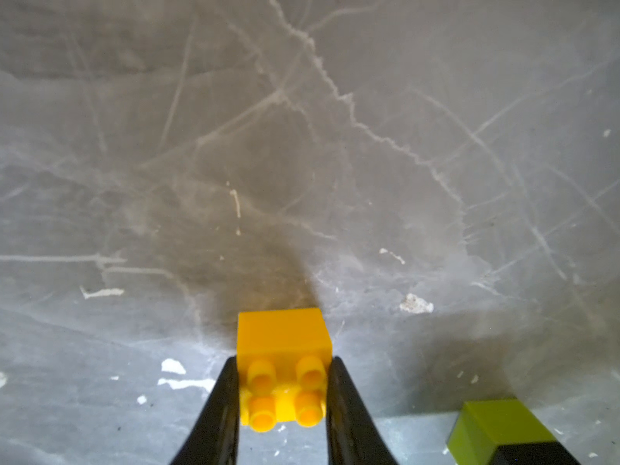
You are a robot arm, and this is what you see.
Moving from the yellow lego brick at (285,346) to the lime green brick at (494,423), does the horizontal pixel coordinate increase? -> yes
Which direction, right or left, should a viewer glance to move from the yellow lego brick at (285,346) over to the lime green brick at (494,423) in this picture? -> right
